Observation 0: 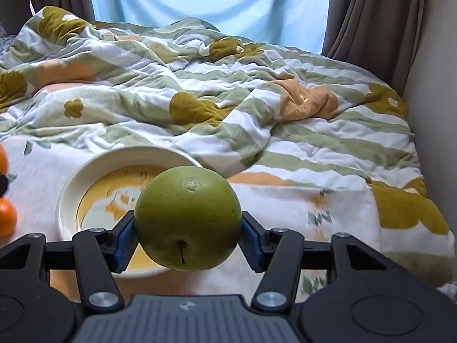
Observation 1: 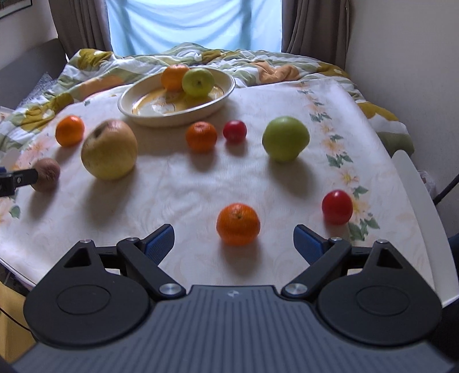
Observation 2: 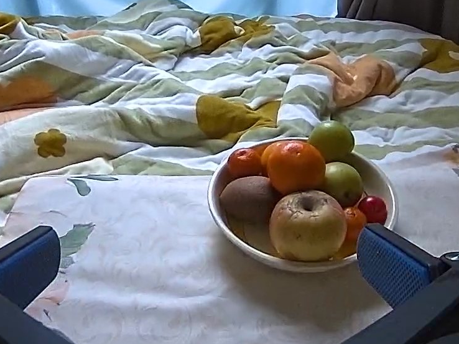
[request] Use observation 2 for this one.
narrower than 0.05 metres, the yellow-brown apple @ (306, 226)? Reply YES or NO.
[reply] NO
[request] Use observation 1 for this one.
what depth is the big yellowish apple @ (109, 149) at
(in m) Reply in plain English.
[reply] Depth: 0.193 metres.
